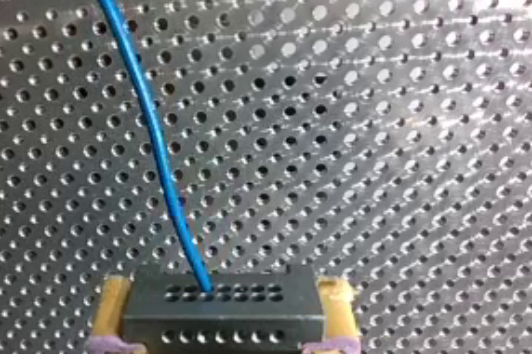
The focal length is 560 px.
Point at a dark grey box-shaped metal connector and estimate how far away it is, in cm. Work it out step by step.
Location: (252, 319)
Opposite edges: (125, 313), (322, 313)
Span in pixels = 322 − 125 = 197 px
Real span ≈ 4.0 cm
Depth = focal length × real span / span in pixels = 560 × 4.0 / 197 = 11.4 cm
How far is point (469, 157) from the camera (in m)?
0.373
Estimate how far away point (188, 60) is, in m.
0.366
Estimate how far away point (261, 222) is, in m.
0.409
